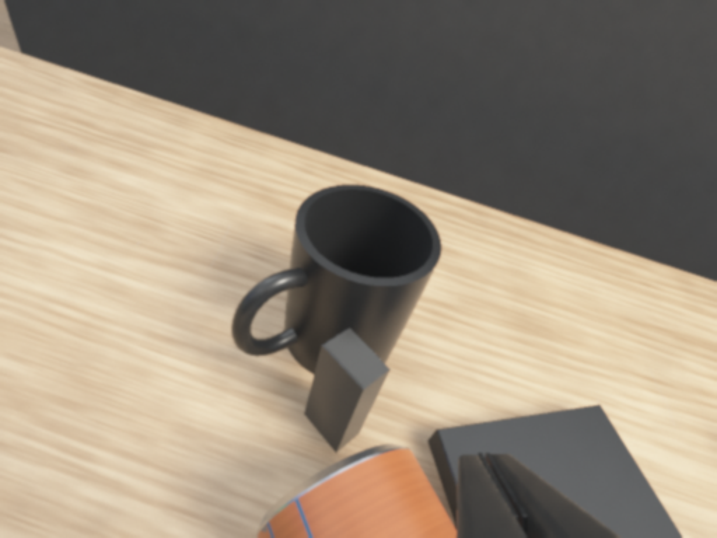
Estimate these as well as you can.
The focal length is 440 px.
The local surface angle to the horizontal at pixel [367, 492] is 0°.
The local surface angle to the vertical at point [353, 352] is 90°.
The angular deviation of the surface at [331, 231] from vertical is 1°.
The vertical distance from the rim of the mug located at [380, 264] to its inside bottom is 0.085 metres.
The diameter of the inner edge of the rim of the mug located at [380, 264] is 0.069 metres.
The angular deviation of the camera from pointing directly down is 45°.
